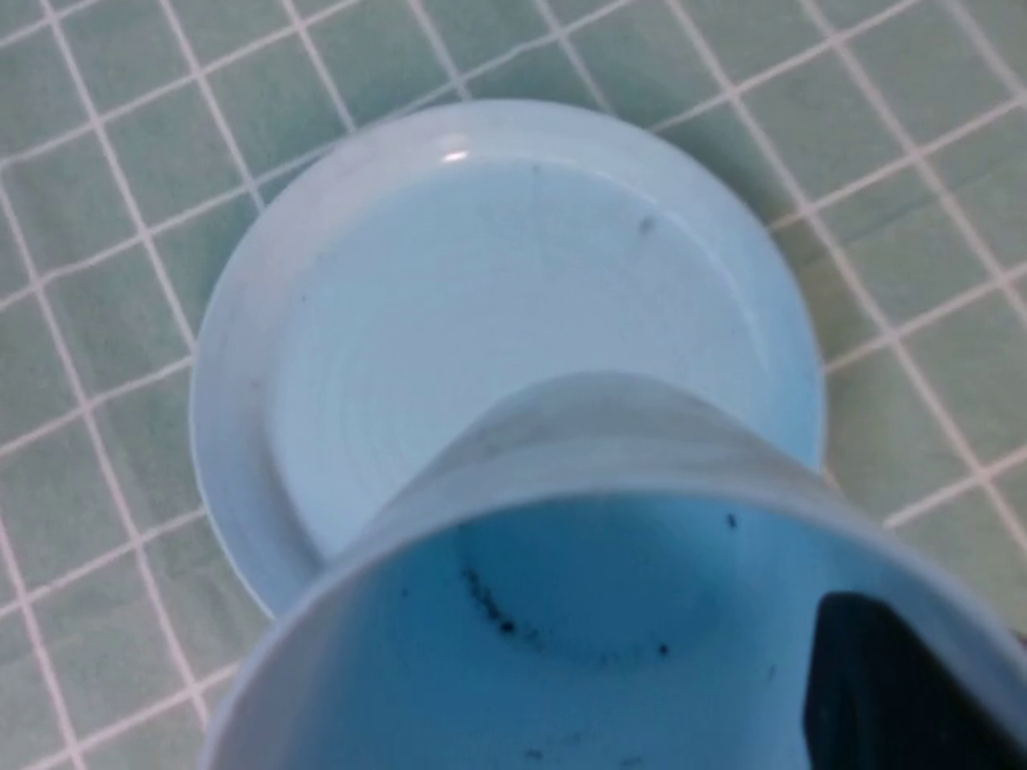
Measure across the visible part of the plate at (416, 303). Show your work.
Real span ≈ 20.3 cm
Edges: (190, 406), (776, 250)
Span in the image = √((776 − 190)² + (406 − 250)²) = 606 px
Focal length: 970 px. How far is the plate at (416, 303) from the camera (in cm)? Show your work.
Depth = focal length × real span / span in the image = 970 × 20.3 / 606 = 32.5 cm
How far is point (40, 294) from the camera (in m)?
0.355
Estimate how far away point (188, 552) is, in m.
0.325
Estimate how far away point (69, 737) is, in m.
0.313
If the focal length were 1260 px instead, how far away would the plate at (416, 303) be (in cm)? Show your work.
Depth = focal length × real span / span in the image = 1260 × 20.3 / 606 = 42.2 cm
